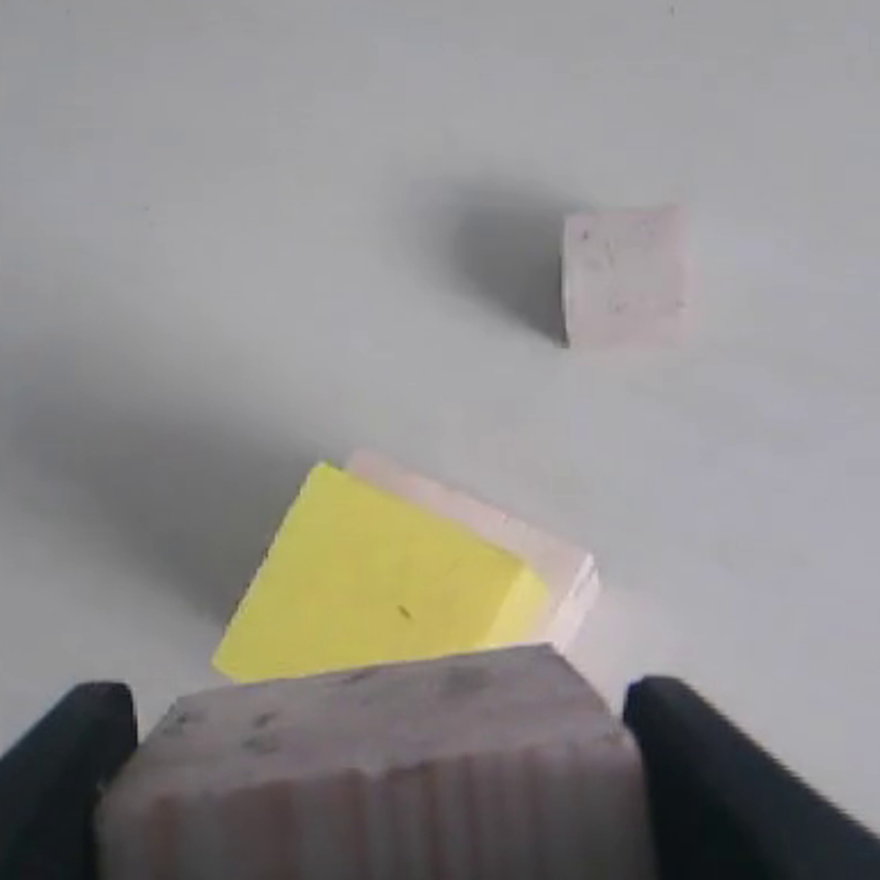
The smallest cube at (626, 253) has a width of 4 cm.
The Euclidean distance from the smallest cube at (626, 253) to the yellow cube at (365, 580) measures 17 cm.
